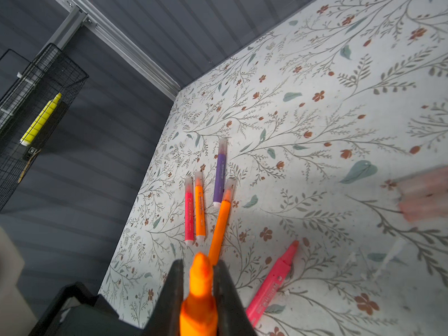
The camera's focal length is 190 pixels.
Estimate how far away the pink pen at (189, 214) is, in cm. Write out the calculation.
True size: about 13.1 cm
Opposite edges: (189, 177), (189, 244)
Size in the image = 244 - 177 = 67 px
Depth = focal length * true size / size in the image = 190 * 13.1 / 67 = 37.1 cm
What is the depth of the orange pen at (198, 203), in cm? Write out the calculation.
True size: about 13.5 cm
Opposite edges: (197, 171), (201, 243)
Size in the image = sqrt((201 - 197)^2 + (243 - 171)^2) = 72 px
Depth = focal length * true size / size in the image = 190 * 13.5 / 72 = 35.6 cm
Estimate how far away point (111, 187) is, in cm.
59.7
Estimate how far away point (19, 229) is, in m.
0.459
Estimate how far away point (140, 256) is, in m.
0.434
